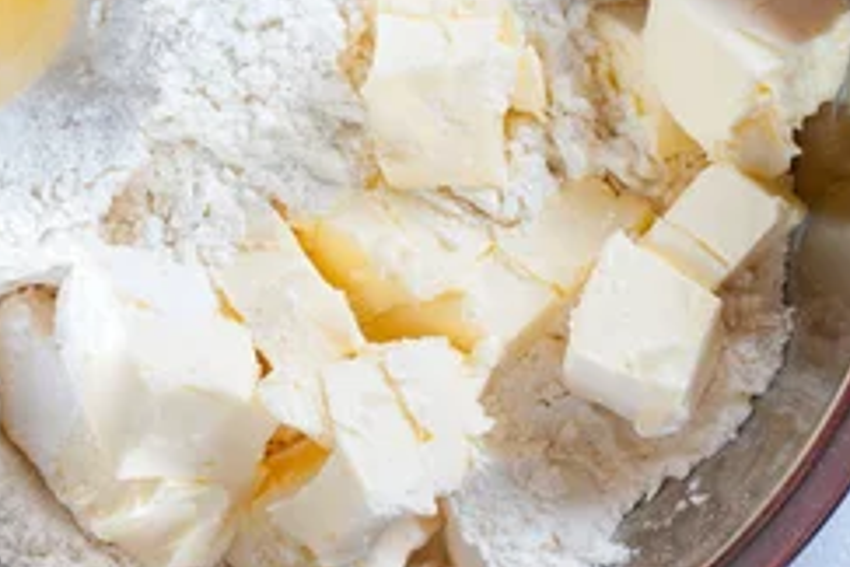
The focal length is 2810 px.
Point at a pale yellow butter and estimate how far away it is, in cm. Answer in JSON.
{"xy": [134, 404], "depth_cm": 45.8}
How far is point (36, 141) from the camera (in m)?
0.481
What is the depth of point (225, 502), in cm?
47.0
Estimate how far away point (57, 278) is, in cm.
47.1
